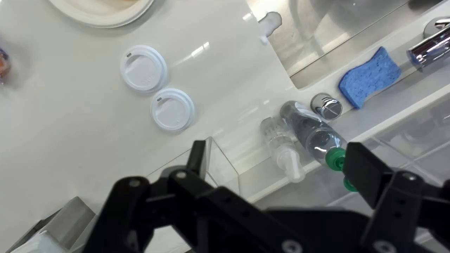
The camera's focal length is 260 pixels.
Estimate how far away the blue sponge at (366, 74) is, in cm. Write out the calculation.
Physical span ≈ 6.3 cm
Endpoints: (359, 65), (378, 90)
Apparent span = √((378 - 359)² + (90 - 65)²) = 31 px
Distance from the camera = focal length × physical span / apparent span = 260 × 6.3 / 31 = 52.8 cm
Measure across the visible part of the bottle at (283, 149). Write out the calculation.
Physical span ≈ 4.4 cm
Endpoints: (271, 155), (294, 144)
Apparent span = √((294 - 271)² + (155 - 144)²) = 25 px
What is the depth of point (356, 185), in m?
0.147
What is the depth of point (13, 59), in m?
0.501
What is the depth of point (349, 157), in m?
0.155
